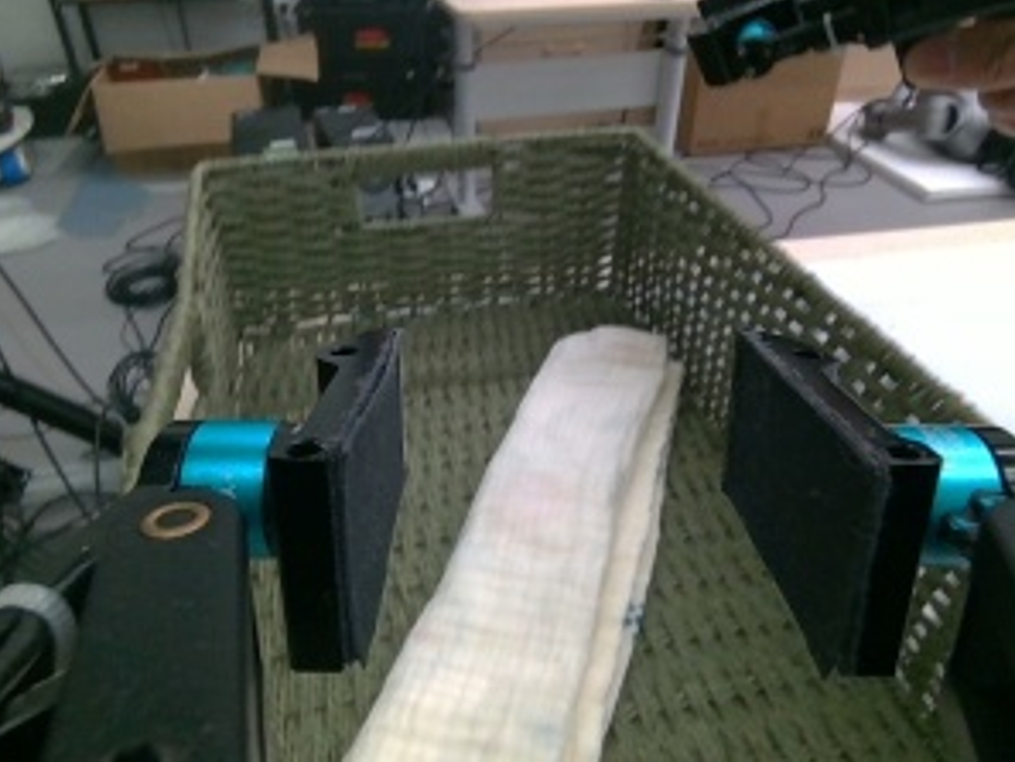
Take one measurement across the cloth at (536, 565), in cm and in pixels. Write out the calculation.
Physical span ≈ 8.1 cm
Edge pixels: (461, 528), (642, 618)
Span in the image = √((642 − 461)² + (618 − 528)²) = 202 px
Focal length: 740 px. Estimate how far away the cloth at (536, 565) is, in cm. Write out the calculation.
Distance from the camera = focal length × physical span ÷ span in the image = 740 × 8.1 ÷ 202 = 29.7 cm
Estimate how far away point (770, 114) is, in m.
2.496
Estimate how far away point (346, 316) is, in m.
0.478
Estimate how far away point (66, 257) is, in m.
1.982
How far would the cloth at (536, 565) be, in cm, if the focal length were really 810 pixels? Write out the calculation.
Distance from the camera = focal length × physical span ÷ span in the image = 810 × 8.1 ÷ 202 = 32.5 cm
